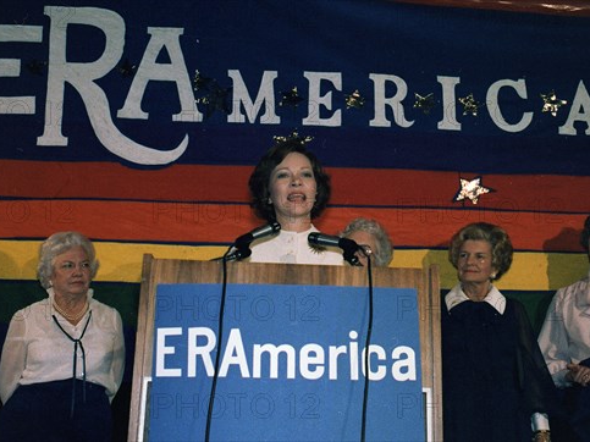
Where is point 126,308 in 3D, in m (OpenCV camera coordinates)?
(-0.79, 0.41, 3.77)

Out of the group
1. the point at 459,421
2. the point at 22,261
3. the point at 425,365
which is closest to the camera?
the point at 425,365

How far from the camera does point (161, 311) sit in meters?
1.85

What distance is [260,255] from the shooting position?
271cm

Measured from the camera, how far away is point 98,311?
3408mm

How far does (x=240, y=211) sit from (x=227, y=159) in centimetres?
26

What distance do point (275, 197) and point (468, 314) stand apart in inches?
39.1

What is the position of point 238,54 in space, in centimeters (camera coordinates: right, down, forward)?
(-28, -82, 400)

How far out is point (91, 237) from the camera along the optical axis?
149 inches

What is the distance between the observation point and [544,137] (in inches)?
162

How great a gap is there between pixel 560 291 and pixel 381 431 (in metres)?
2.17

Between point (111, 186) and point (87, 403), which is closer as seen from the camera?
point (87, 403)

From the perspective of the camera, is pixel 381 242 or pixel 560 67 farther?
pixel 560 67

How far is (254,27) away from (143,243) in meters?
1.21

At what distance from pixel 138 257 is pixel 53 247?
0.49 metres

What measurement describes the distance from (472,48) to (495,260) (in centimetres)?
125

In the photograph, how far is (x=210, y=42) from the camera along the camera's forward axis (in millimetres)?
3998

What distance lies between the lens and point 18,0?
3.96 metres

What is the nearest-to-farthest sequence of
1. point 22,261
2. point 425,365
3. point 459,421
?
point 425,365
point 459,421
point 22,261

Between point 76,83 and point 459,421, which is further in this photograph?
point 76,83

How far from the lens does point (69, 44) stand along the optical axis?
394cm

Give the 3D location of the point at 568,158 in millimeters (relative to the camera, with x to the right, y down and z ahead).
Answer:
(1371, -315, 4106)

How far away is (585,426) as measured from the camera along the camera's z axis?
130 inches
